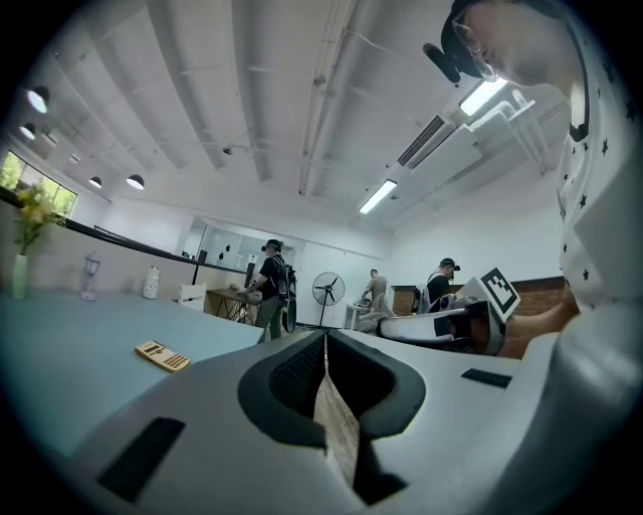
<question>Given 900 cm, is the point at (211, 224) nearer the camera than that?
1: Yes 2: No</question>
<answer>1</answer>
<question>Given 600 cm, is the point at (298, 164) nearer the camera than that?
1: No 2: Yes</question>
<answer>2</answer>
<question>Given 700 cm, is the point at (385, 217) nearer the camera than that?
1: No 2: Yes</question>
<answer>2</answer>
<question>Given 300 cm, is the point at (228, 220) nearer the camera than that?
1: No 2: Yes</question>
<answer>1</answer>
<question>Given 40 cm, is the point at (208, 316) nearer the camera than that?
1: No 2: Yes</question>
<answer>1</answer>
